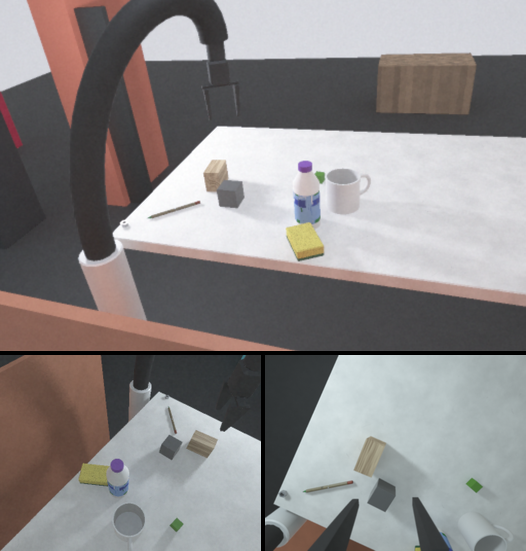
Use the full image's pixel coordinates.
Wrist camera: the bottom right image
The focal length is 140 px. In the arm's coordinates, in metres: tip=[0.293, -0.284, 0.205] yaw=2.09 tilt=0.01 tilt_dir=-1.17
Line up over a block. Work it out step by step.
Block: at (370, 456)
Where the gripper would land: (390, 459)
Offset right in the image ≈ -0.040 m
Offset up in the image ≈ 0.021 m
Image right, in the arm's axes = (cos(yaw), sin(yaw)) = (cos(2.09), sin(2.09)) = (-0.496, 0.868)
Image up, in the arm's axes = (-sin(yaw), cos(yaw)) = (-0.868, -0.496)
Move = offset right * image right + offset up * image up = -0.040 * (-0.496, 0.868) + 0.021 * (-0.868, -0.496) = (0.002, -0.045) m
Target = tip + move = (0.293, -0.284) + (0.002, -0.045) = (0.295, -0.329) m
Distance to move = sqrt(0.002^2 + (-0.045)^2) = 0.045 m
Lined up already (within 0.02 m)? 0.045 >= 0.02, so no
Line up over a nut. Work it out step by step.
Nut: at (281, 494)
Where the gripper would land: (390, 459)
Offset right in the image ≈ -0.287 m
Offset up in the image ≈ -0.091 m
Image right, in the arm's axes = (cos(yaw), sin(yaw)) = (cos(2.09), sin(2.09)) = (-0.496, 0.868)
Image up, in the arm's axes = (-sin(yaw), cos(yaw)) = (-0.868, -0.496)
Move = offset right * image right + offset up * image up = -0.287 * (-0.496, 0.868) + (-0.091) * (-0.868, -0.496) = (0.221, -0.204) m
Target = tip + move = (0.293, -0.284) + (0.221, -0.204) = (0.514, -0.488) m
Distance to move = sqrt(0.221^2 + (-0.204)^2) = 0.301 m
Lined up already (within 0.02 m)? 0.301 >= 0.02, so no
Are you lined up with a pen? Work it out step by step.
Pen: at (328, 486)
Where the gripper would land: (390, 459)
Offset right in the image ≈ -0.159 m
Offset up in the image ≈ -0.069 m
Image right, in the arm's axes = (cos(yaw), sin(yaw)) = (cos(2.09), sin(2.09)) = (-0.496, 0.868)
Image up, in the arm's axes = (-sin(yaw), cos(yaw)) = (-0.868, -0.496)
Move = offset right * image right + offset up * image up = -0.159 * (-0.496, 0.868) + (-0.069) * (-0.868, -0.496) = (0.139, -0.104) m
Target = tip + move = (0.293, -0.284) + (0.139, -0.104) = (0.432, -0.388) m
Distance to move = sqrt(0.139^2 + (-0.104)^2) = 0.174 m
Lined up (within 0.02 m)? 0.174 >= 0.02, so no
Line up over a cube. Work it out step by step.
Cube: at (382, 495)
Where the gripper would land: (390, 459)
Offset right in the image ≈ -0.018 m
Offset up in the image ≈ -0.072 m
Image right, in the arm's axes = (cos(yaw), sin(yaw)) = (cos(2.09), sin(2.09)) = (-0.496, 0.868)
Image up, in the arm's axes = (-sin(yaw), cos(yaw)) = (-0.868, -0.496)
Move = offset right * image right + offset up * image up = -0.018 * (-0.496, 0.868) + (-0.072) * (-0.868, -0.496) = (0.071, 0.020) m
Target = tip + move = (0.293, -0.284) + (0.071, 0.020) = (0.364, -0.264) m
Distance to move = sqrt(0.071^2 + 0.020^2) = 0.074 m
Lined up already (within 0.02 m)? 0.074 >= 0.02, so no
